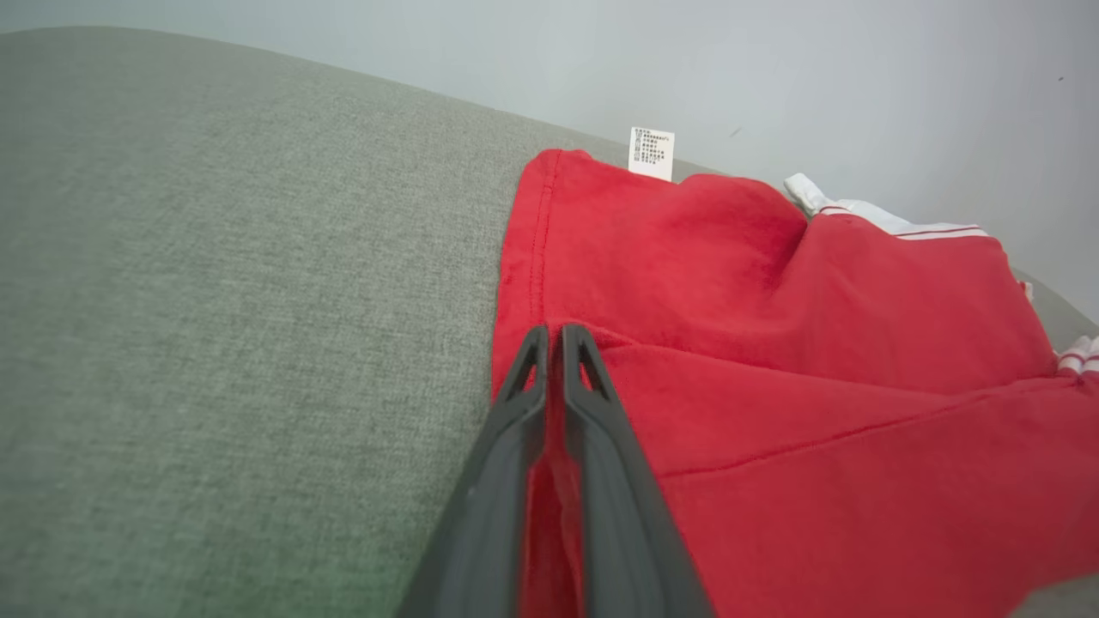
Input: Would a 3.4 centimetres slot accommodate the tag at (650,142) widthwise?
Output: Yep
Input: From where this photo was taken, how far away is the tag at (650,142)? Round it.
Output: Somewhere near 22 centimetres.
